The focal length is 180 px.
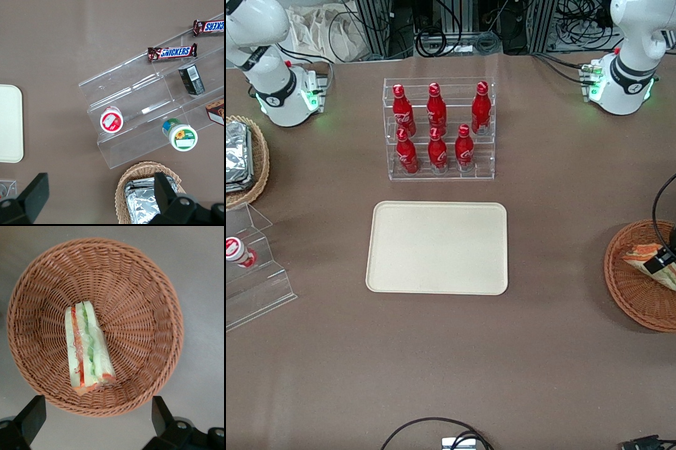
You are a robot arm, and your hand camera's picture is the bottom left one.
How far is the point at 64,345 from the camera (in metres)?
0.34

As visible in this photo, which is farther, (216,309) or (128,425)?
(128,425)

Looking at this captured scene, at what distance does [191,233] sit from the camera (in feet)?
0.99

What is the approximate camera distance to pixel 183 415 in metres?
0.35

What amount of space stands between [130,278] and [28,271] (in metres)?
0.17

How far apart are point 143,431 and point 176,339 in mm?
214

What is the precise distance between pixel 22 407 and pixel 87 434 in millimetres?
157

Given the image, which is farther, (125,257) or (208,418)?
(208,418)

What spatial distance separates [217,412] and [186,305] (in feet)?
0.70

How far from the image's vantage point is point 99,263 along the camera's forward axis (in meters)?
0.30

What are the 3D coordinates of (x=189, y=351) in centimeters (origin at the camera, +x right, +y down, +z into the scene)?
(14.3, 2.4, 33.0)

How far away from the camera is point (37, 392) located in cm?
32.2

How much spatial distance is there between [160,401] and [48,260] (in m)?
0.27

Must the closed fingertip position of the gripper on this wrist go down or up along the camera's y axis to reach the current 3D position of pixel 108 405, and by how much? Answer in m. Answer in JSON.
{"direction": "down", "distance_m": 0.064}

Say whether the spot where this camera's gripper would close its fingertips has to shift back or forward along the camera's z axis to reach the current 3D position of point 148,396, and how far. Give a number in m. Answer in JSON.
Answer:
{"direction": "forward", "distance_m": 0.130}

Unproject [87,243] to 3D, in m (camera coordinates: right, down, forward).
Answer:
(-0.037, -0.141, 0.273)

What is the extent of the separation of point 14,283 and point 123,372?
273mm

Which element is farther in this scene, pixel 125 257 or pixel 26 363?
pixel 26 363

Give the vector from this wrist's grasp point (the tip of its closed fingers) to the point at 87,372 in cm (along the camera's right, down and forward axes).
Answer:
(-2.2, -0.9, 7.2)

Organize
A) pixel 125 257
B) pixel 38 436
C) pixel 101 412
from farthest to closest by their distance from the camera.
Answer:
pixel 38 436, pixel 101 412, pixel 125 257

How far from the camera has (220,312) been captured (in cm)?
31.3

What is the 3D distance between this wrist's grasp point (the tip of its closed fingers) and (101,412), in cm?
16.8

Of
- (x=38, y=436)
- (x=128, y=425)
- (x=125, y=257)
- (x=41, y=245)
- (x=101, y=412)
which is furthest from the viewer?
(x=38, y=436)

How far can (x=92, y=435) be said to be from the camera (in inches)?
15.15

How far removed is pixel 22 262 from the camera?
346 mm

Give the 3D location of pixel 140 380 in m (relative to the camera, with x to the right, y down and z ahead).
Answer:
(0.050, 0.076, 0.319)

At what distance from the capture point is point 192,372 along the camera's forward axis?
0.34 metres
